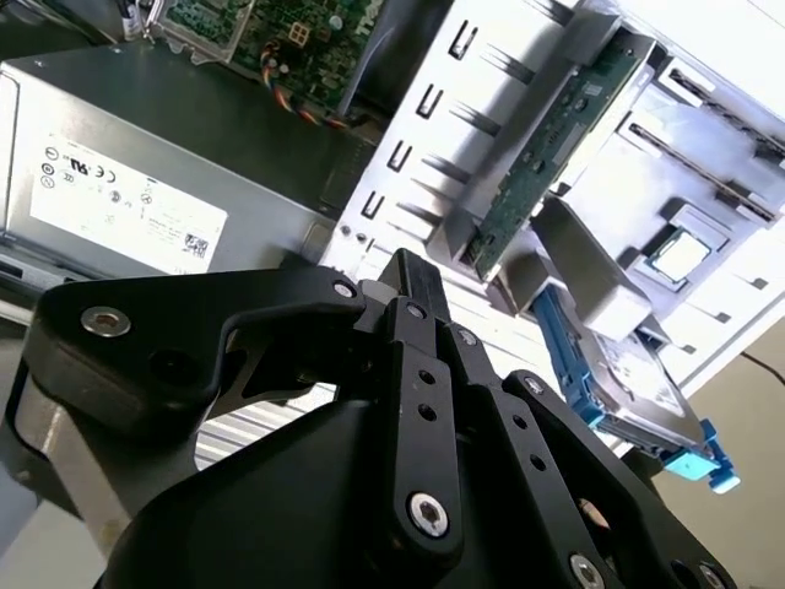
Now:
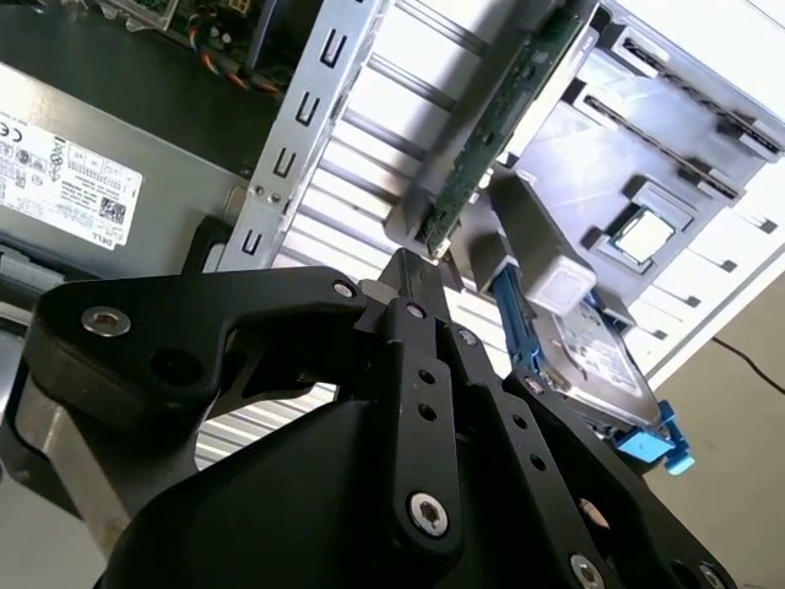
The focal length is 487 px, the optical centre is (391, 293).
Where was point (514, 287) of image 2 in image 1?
[557, 308]
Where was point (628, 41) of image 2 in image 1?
[675, 71]
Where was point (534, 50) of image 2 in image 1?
[584, 82]
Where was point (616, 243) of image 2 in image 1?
[652, 263]
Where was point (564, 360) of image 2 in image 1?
[611, 381]
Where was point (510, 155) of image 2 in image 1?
[562, 184]
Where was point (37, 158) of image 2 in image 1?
[128, 198]
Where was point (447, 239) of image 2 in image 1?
[497, 264]
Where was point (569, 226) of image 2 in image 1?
[607, 246]
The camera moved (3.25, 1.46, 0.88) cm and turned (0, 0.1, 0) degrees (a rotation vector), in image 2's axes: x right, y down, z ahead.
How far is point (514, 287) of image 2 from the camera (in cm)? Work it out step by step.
In image 1: (557, 308)
Lens distortion: small
Without the rotation = (557, 308) rotated by (0, -0.1, 0) degrees = (556, 308)
Shift in x = 556 - 514 = 42 px
Pixels from centre = 556 - 391 = 165 px
Depth = (focal length × move right - pixels from centre × move ahead) / shift = (487 × 3.25 - 165 × 0.88) / 42 = (1582.75 - 145.2) / 42 = 1437.55 / 42 = 34.2 cm
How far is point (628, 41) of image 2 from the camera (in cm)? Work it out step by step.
In image 1: (675, 71)
Lens distortion: small
Without the rotation = (675, 71) rotated by (0, -0.1, 0) degrees = (674, 71)
Shift in x = 674 - 628 = 46 px
Pixels from centre = 674 - 391 = 283 px
Depth = (focal length × move right - pixels from centre × move ahead) / shift = (487 × 3.25 - 283 × 0.88) / 46 = (1582.75 - 249.04) / 46 = 1333.71 / 46 = 29.0 cm
